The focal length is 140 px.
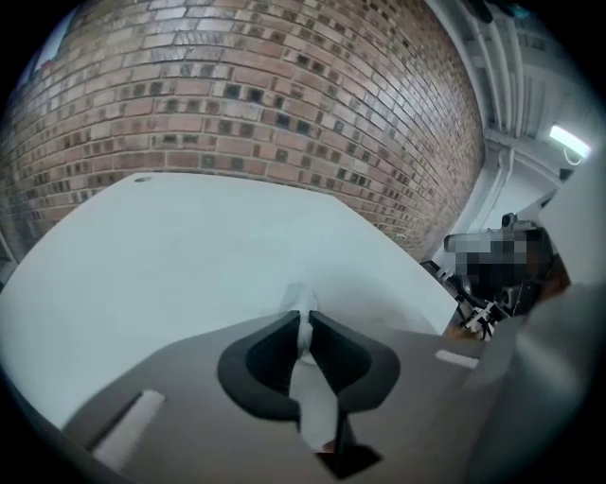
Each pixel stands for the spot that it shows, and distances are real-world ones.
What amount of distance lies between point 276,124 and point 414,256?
2101mm

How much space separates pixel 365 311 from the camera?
0.16 m

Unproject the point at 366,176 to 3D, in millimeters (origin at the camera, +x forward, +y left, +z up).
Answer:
(652, -326, 331)

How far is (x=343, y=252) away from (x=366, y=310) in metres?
0.12

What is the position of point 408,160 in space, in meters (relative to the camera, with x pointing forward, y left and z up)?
(0.678, -0.641, 0.493)

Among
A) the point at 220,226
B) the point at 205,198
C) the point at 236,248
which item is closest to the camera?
the point at 236,248

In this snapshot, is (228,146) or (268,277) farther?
(228,146)

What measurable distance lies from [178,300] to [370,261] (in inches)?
11.72

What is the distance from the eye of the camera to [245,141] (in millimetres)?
402

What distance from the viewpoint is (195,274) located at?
0.445 ft

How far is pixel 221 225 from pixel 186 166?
14.71 inches

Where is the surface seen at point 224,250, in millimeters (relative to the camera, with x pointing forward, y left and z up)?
(181, 106, -12)

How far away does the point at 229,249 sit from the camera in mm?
185

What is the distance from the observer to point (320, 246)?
257mm

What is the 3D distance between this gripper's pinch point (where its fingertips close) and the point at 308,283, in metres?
0.07

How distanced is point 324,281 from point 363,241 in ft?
0.60

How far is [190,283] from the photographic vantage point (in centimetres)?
12.5

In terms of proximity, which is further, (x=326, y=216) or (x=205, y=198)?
(x=326, y=216)

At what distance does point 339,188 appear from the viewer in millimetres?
643

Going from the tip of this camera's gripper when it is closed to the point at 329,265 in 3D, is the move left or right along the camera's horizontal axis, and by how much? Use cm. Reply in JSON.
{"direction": "right", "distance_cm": 3.4}

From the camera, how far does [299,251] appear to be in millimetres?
227

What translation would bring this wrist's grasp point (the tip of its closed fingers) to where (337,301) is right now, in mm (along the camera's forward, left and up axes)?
(58, -36, -21)

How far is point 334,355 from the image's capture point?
0.07 m

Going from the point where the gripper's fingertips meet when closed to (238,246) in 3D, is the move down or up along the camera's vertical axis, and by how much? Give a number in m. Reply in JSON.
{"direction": "up", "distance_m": 0.046}

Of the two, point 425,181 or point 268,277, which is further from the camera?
point 425,181

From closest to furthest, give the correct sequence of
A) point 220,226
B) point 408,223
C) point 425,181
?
point 220,226
point 425,181
point 408,223

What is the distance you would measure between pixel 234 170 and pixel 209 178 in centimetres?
9.4
